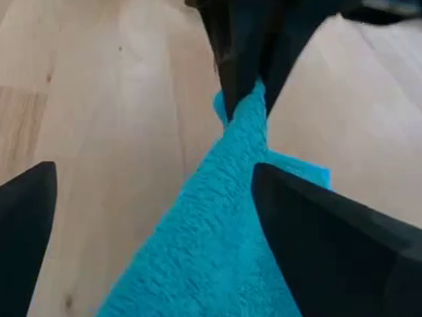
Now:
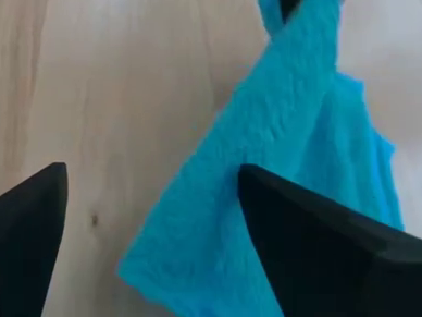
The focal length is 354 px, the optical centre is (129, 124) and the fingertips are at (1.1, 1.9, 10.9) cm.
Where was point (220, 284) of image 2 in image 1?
out of view
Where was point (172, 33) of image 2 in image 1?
[151, 134]
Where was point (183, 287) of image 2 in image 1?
out of view
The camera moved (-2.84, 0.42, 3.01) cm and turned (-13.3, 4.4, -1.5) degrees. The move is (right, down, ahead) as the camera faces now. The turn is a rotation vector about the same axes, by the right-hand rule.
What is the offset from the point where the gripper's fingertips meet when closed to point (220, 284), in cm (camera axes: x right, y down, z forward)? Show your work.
In image 1: out of view, so can't triangulate
Depth ≈ 11.1 cm
Right of the camera = (x − centre x) × depth / focal length = (220 − 129) × 11.1 / 354 = 2.9 cm
Down from the camera = (y − centre y) × depth / focal length = (284 − 124) × 11.1 / 354 = 5.0 cm
From the fingertips = (right, down, depth) − fingertips = (2.9, 5.0, 11.1) − (1.1, 1.9, 10.9) = (1.8, 3.1, 0.2) cm
Would closing now pinch that exact spot? no
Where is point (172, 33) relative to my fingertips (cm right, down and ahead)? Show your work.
In image 1: (151, 134)
Lens distortion: small
With the camera's turn undone = (151, 134) rotated by (13.3, -4.4, 1.5) degrees = (125, 51)
Parallax in x = 125 − 172 = -47 px
Pixels from centre = 125 − 129 = -4 px
Depth = (focal length × move right − pixels from centre × move ahead) / parallax = (354 × (-2.84) − (-4) × 3.01) / (-47) = (-1005.36 − (-12.04)) / (-47) = -993.32 / (-47) = 21.1 cm
Right of the camera = (x − centre x) × depth / focal length = (172 − 129) × 21.1 / 354 = 2.6 cm
Down from the camera = (y − centre y) × depth / focal length = (33 − 124) × 21.1 / 354 = -5.4 cm
From the fingertips = (right, down, depth) − fingertips = (2.6, -5.4, 21.1) − (1.1, 1.9, 10.9) = (1.5, -7.3, 10.2) cm
Would closing now pinch that exact spot? no
